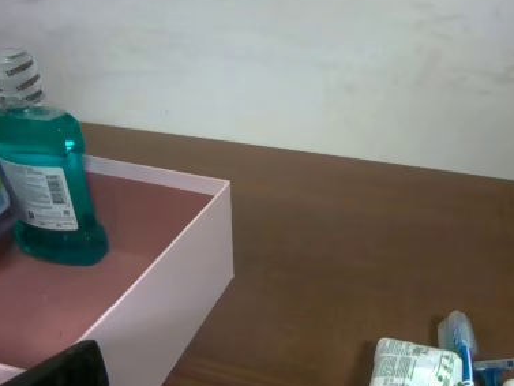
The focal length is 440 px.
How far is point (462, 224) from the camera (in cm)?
49.2
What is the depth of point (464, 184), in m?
0.582
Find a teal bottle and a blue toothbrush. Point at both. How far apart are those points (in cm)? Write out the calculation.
Teal bottle: at (36, 132), depth: about 31.2 cm
Blue toothbrush: at (456, 340), depth: about 31.3 cm
Difference in the image plane: about 33.3 cm
Depth difference = 31.3 - 31.2 = 0.1 cm
Distance = sqrt(difference in the image plane^2 + depth difference^2) = sqrt(33.3^2 + 0.1^2) = 33.3 cm
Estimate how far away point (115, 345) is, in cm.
21.5
